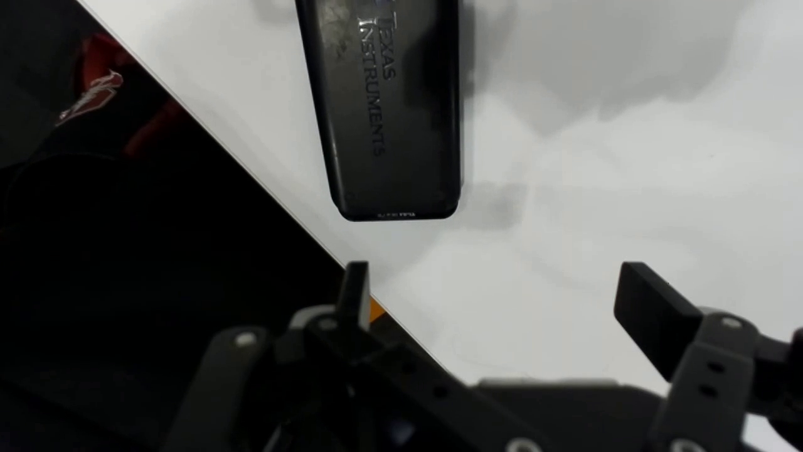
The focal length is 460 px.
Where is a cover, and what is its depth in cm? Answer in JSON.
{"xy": [401, 132], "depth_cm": 27.3}
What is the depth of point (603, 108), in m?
0.279
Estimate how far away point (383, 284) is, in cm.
36.8
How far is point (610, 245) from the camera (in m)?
0.336
